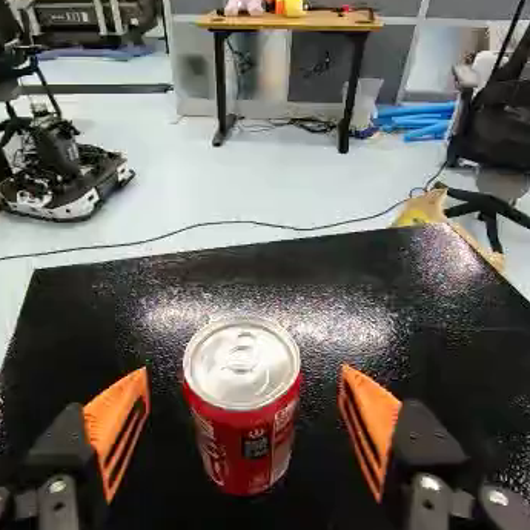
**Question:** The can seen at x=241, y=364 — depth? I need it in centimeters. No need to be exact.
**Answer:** Roughly 17 centimeters

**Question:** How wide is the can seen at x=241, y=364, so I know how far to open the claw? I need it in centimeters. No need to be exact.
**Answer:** Roughly 5 centimeters

